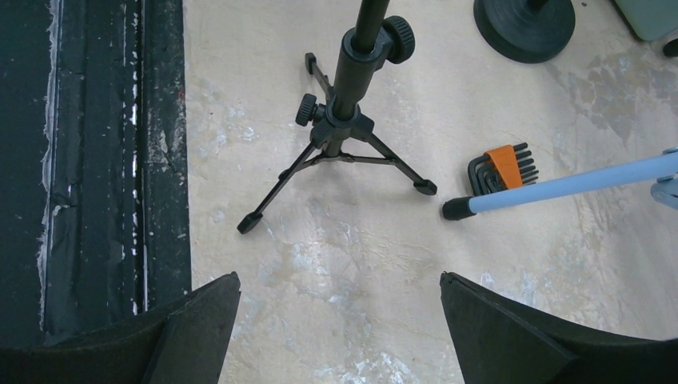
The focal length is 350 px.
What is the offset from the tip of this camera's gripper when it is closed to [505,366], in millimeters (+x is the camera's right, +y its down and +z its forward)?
(44, 8, -58)

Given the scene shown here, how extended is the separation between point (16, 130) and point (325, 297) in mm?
280

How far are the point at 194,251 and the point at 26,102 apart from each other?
183 mm

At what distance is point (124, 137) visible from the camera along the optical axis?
0.288 meters

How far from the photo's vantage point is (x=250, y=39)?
0.326 m

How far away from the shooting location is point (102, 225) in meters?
0.270

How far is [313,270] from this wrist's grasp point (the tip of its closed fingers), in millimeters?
147

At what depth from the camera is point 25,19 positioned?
0.959 feet

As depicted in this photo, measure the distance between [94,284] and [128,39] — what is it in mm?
213

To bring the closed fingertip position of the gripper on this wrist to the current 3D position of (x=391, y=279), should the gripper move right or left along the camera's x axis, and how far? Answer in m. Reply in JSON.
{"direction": "right", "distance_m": 0.042}

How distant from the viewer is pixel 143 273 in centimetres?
27.0

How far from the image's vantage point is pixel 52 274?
0.256 metres

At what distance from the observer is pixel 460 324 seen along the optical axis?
12.1 centimetres

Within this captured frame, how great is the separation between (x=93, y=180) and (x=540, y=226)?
0.391 meters

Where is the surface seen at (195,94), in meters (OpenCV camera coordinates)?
(-0.133, -0.090, 0.307)

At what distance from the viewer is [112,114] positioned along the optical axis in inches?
11.43

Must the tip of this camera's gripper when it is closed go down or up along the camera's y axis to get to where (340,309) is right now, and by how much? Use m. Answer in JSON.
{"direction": "down", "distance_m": 0.057}

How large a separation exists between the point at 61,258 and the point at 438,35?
0.389 m

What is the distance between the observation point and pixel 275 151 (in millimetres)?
306

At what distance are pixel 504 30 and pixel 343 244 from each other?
27.1 cm

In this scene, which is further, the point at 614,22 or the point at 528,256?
the point at 614,22

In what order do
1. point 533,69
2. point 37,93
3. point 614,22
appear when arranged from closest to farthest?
1. point 37,93
2. point 533,69
3. point 614,22

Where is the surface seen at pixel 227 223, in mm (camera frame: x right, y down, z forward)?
(-98, 23, 287)

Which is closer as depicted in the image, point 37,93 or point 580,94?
point 37,93

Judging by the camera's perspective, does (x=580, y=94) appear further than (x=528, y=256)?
Yes

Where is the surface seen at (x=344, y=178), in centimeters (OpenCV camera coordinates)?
(-0.1, -1.6, 30.9)

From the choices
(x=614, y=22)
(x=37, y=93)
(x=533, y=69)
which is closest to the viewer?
(x=37, y=93)
